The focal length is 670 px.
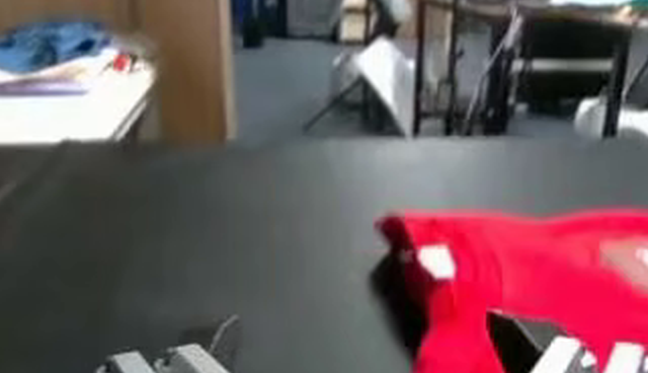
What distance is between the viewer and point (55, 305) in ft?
1.37

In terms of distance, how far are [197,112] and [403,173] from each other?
0.66m

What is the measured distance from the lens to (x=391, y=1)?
3838mm

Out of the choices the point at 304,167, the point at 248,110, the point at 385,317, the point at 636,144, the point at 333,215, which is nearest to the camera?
the point at 385,317

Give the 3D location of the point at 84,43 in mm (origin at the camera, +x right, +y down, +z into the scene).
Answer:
(-356, -213, 993)

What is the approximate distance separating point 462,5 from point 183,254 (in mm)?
2202

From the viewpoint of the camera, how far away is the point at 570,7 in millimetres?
2010

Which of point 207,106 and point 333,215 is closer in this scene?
point 333,215

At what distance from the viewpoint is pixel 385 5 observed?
3863 millimetres

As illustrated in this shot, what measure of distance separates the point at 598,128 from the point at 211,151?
2.67m

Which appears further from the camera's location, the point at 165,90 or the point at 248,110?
the point at 248,110

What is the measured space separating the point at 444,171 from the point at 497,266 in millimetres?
262

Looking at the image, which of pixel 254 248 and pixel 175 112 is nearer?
pixel 254 248

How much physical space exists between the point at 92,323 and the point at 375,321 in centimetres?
16.8

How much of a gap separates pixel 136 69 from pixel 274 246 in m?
0.70

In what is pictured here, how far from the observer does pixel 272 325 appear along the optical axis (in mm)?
399

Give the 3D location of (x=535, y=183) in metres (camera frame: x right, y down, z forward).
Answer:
(0.202, -0.003, 0.628)

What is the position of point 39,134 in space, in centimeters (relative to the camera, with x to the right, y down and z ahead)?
(-33.0, -6.1, 78.0)

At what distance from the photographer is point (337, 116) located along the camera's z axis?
3.72m

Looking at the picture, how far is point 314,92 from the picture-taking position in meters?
4.30

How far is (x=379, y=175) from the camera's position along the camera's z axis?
64.0 cm

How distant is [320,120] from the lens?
3.68 m

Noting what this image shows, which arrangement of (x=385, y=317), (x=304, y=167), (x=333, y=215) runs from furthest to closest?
1. (x=304, y=167)
2. (x=333, y=215)
3. (x=385, y=317)
